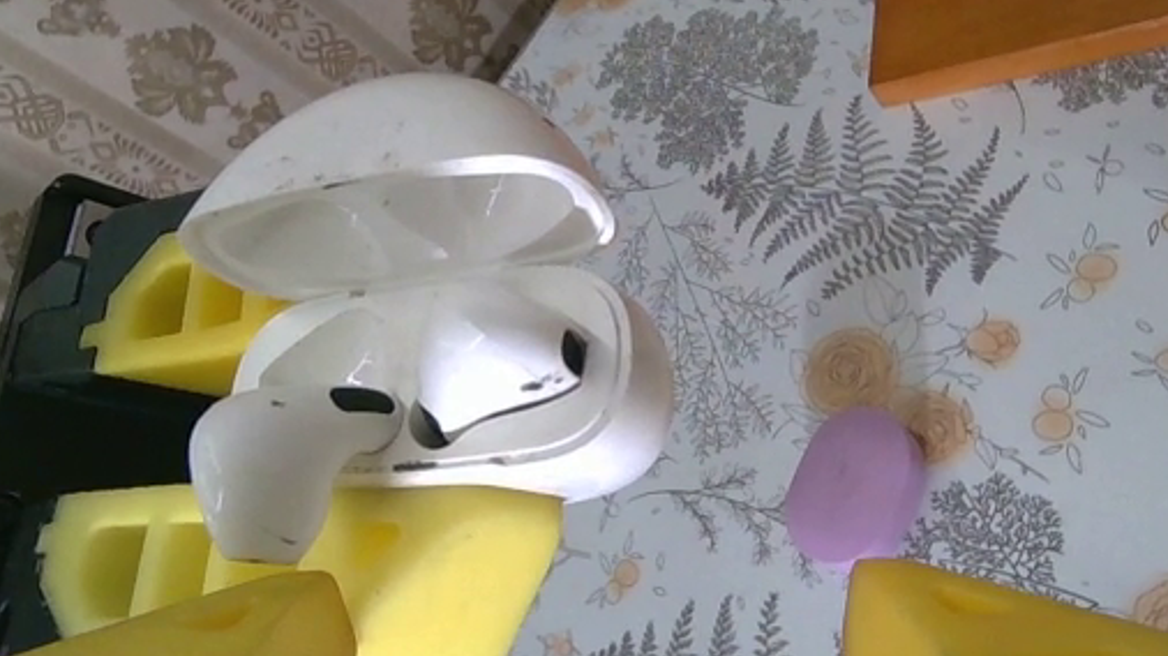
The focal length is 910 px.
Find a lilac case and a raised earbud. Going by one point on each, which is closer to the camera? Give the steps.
Lilac case: pixel (855, 483), depth ≈ 32.0 cm
Raised earbud: pixel (285, 458), depth ≈ 8.6 cm
Comparison: 8.6 < 32.0
Closer to the camera: raised earbud
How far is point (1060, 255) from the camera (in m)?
0.337
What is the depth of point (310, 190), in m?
0.086
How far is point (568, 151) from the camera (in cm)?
8.5
